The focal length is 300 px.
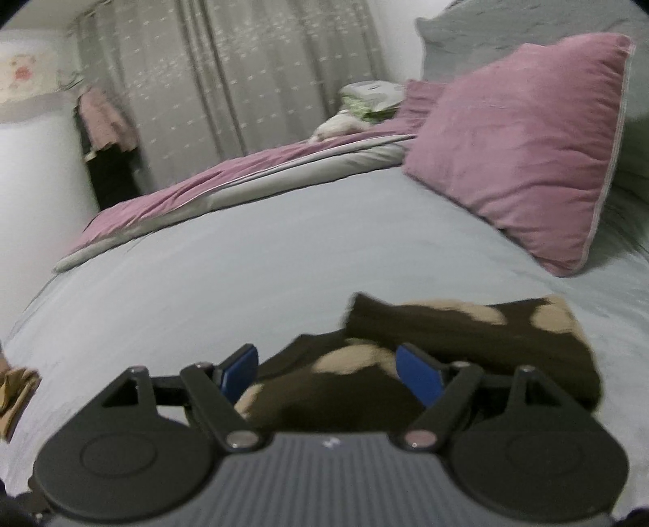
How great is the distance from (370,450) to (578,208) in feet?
1.35

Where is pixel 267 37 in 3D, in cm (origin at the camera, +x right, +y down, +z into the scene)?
(-48.1, -183.0, 169.8)

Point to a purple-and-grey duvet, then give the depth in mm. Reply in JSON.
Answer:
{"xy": [227, 183], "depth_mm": 959}

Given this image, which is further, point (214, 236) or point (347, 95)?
point (347, 95)

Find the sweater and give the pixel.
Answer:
(467, 337)

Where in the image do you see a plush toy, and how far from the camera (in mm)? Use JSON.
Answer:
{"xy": [337, 126], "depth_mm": 1000}

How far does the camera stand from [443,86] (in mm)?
911

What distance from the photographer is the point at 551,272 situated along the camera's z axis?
0.34 metres

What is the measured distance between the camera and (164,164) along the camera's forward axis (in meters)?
2.12

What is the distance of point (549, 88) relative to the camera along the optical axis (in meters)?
0.27

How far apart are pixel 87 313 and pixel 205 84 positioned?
2.05 m

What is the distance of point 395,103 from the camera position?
147.5cm

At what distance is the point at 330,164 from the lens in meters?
0.91

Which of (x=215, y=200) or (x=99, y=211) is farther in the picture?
(x=99, y=211)

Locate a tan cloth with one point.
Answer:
[16, 389]

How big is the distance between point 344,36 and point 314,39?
236 millimetres

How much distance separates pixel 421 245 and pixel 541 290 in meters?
0.21

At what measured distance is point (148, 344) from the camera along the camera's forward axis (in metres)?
0.43

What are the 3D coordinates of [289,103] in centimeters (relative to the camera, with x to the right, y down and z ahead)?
(-31.4, -133.8, 200.1)

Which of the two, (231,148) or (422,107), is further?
(231,148)

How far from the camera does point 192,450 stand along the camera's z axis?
5.0 centimetres
